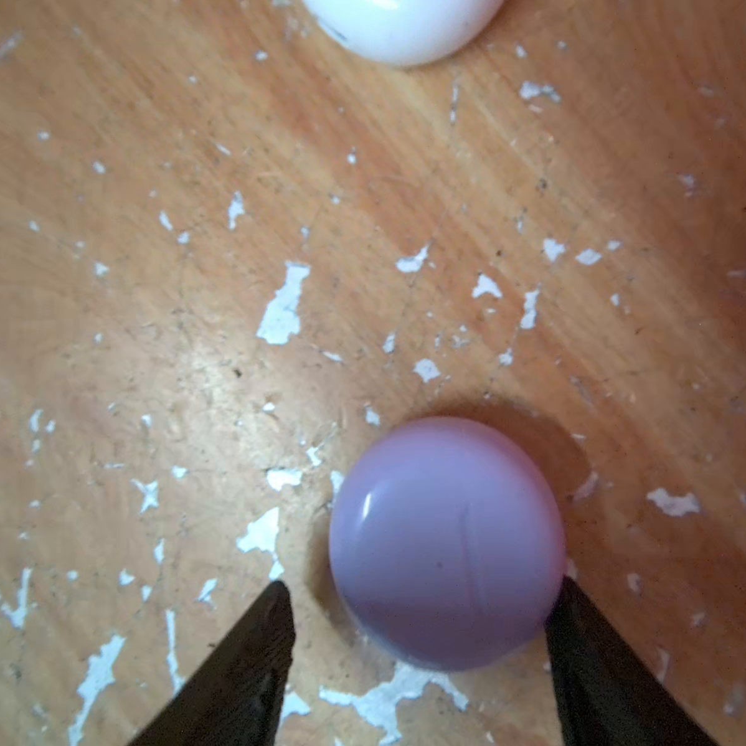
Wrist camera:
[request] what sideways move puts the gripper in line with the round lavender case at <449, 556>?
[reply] Just about 0.3 inches right.
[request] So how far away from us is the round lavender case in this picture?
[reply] I'd estimate 3.2 inches.
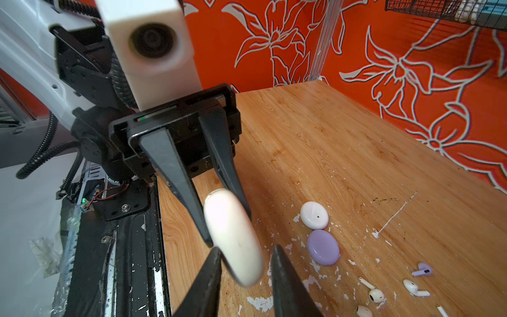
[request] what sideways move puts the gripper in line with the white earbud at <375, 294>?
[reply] Just about 7.1 inches right.
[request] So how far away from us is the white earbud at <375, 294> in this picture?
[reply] I'd estimate 9.7 inches.
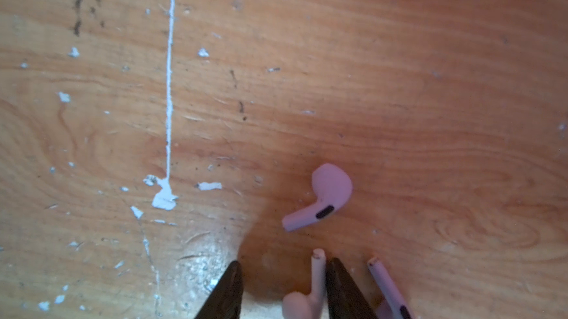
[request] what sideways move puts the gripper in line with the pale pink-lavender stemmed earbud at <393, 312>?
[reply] Just about 1.8 inches right.
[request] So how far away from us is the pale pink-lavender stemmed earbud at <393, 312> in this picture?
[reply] I'd estimate 3.5 inches.
